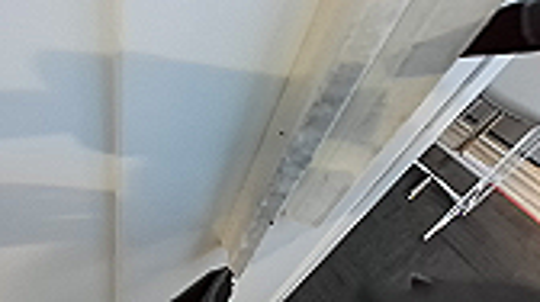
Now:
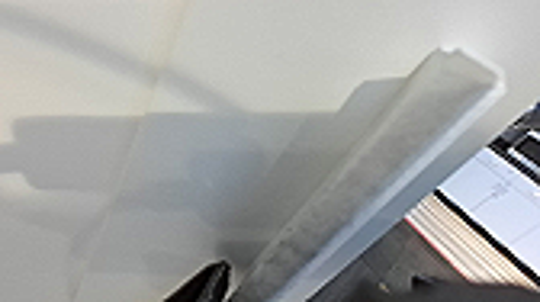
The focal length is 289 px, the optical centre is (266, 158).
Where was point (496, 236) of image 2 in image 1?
out of view
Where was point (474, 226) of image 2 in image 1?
out of view
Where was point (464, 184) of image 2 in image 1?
out of view
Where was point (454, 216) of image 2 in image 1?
out of view
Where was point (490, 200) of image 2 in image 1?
out of view
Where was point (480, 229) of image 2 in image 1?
out of view
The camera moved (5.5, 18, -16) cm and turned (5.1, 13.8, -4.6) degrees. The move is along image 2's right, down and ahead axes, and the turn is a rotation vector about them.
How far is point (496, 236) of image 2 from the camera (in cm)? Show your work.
In image 1: out of view, so can't triangulate
Depth ≈ 305.3 cm
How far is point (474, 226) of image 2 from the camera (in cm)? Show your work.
In image 1: out of view, so can't triangulate
Depth ≈ 312.9 cm
